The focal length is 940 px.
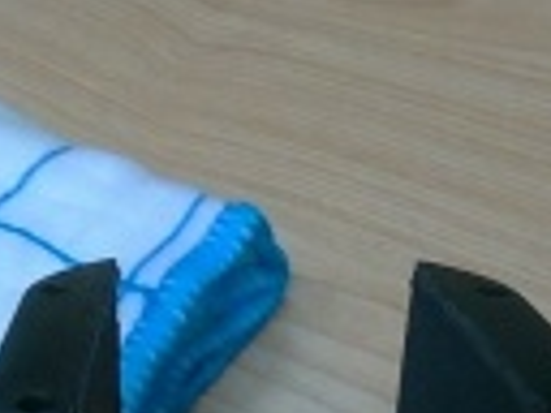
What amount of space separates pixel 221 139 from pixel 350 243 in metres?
0.044

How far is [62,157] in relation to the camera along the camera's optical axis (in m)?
0.176

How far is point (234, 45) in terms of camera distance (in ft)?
0.806

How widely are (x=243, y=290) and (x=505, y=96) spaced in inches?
3.59

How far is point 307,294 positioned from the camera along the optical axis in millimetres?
185

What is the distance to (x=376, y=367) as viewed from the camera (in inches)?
6.76

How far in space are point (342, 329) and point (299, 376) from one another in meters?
0.014

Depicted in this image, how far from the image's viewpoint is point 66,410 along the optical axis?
0.237 feet

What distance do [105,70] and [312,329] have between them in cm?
9.9

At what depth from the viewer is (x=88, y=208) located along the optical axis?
0.166 meters

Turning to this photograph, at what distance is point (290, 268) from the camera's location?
0.190m

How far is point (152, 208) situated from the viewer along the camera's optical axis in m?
0.166

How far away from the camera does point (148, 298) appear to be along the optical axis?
152mm

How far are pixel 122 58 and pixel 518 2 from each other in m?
0.102

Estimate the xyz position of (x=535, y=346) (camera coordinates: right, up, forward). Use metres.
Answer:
(0.022, -0.012, 0.081)

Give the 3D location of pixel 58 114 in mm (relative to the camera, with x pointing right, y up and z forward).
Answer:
(-54, 23, 229)

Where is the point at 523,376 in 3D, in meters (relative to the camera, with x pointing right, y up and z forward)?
(0.019, -0.014, 0.076)
